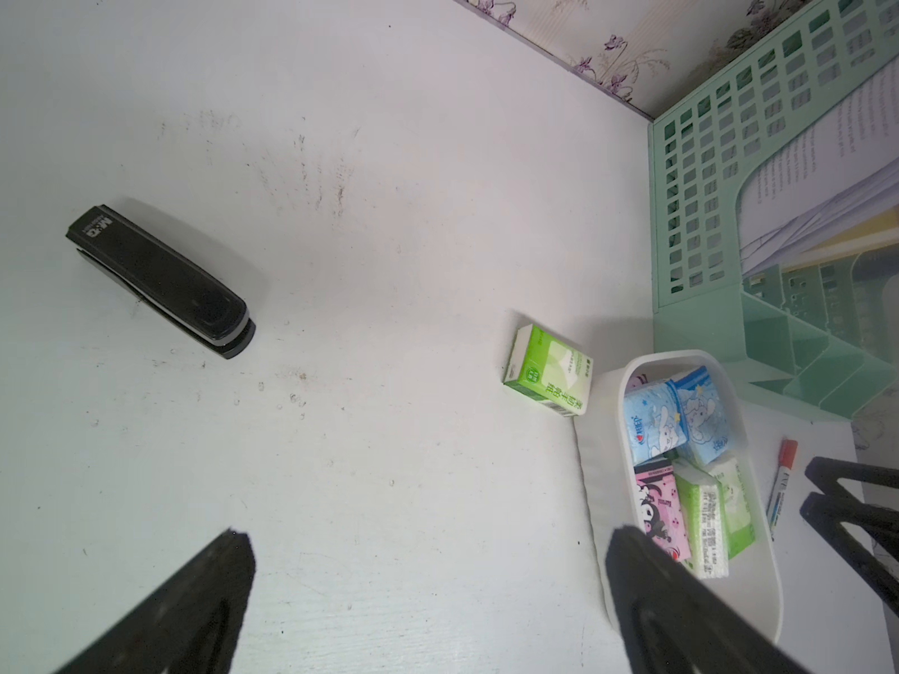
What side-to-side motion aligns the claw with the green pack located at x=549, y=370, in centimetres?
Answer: From here, 10.1 centimetres to the right.
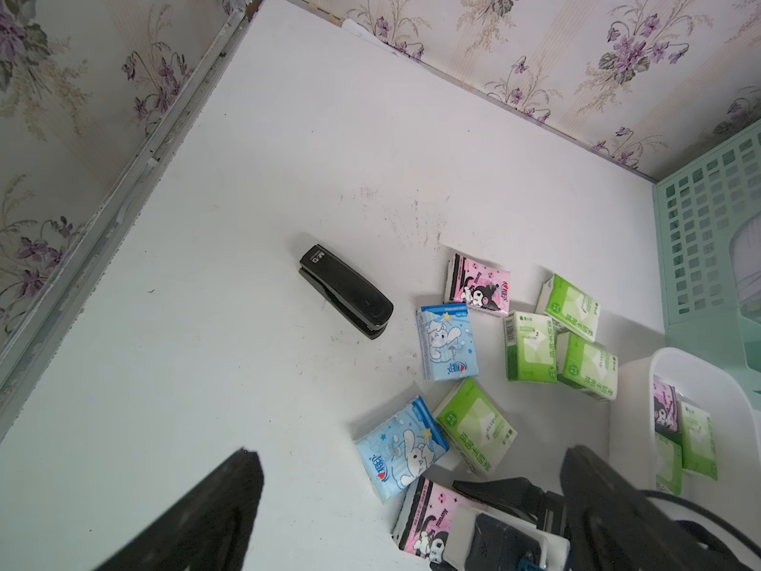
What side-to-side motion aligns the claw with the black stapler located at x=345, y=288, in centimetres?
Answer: From here, 6.6 centimetres to the left.
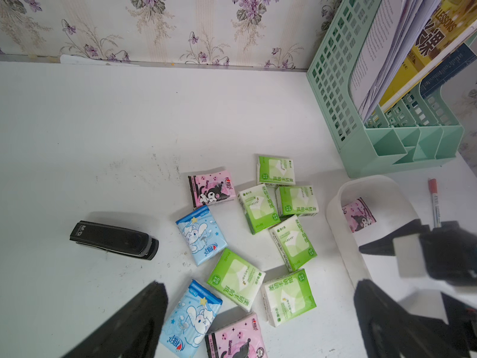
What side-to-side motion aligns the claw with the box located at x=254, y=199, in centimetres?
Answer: From here, 1.3 centimetres to the left.
